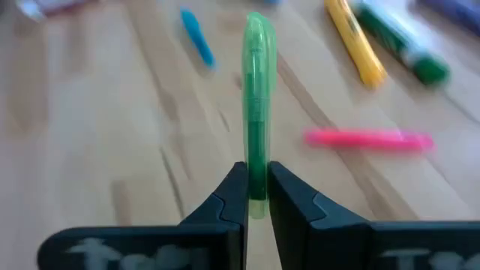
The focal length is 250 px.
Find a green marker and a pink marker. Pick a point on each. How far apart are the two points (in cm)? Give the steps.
Green marker: pixel (429, 68), depth ~ 19.5 cm
Pink marker: pixel (380, 139), depth ~ 17.6 cm
Offset in the image plane ~ 7.6 cm
Depth offset = 19.5 - 17.6 = 1.9 cm
Distance = sqrt(offset in the image plane**2 + depth offset**2) = sqrt(7.6**2 + 1.9**2) = 7.8 cm
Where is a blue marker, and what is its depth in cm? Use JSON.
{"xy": [190, 22], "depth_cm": 25.4}
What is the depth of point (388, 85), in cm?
20.9
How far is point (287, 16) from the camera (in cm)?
26.1
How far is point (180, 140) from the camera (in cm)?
20.0
